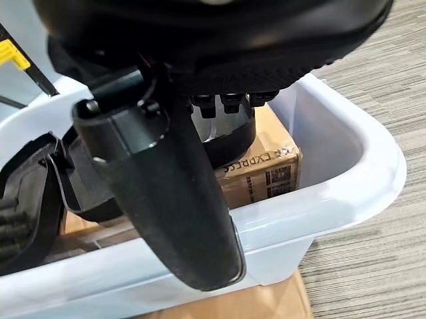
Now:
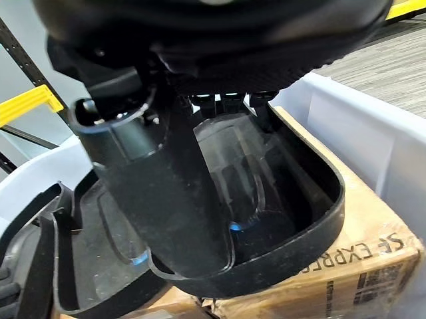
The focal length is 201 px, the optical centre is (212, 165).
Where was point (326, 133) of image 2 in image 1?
hidden
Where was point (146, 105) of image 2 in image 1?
moved
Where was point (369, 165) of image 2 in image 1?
[284, 108]
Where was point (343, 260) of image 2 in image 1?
[254, 162]
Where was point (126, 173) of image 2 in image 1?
on the gripper
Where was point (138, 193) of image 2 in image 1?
on the gripper
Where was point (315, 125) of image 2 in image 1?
hidden
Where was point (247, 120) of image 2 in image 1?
hidden
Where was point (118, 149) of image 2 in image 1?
on the gripper
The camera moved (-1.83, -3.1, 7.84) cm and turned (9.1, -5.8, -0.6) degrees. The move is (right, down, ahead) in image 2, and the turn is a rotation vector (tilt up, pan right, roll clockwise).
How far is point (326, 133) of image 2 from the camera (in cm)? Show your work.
Match in image 1: hidden, so can't triangulate
Estimated depth ≈ 23.3 cm
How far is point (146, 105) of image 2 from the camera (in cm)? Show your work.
Match in image 1: it moved, so can't triangulate
Estimated depth ≈ 5.5 cm
